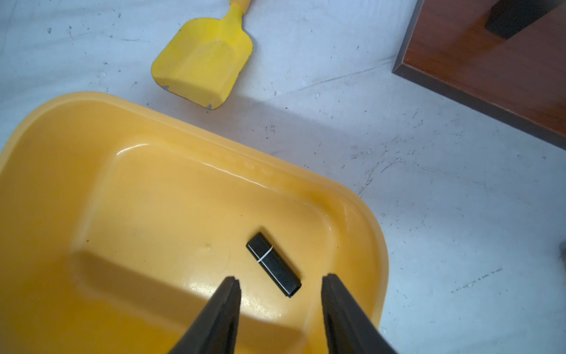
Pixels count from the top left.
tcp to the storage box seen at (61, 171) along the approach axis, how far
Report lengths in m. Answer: approximately 0.075 m
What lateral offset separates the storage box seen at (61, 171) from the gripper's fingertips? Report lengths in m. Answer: left by 0.171 m
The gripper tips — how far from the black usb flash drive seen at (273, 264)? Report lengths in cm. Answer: approximately 7.8 cm
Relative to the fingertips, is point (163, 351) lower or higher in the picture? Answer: lower
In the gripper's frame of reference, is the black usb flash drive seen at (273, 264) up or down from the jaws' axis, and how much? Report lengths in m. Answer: down by 0.053 m
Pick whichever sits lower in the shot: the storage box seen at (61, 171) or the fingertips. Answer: the fingertips
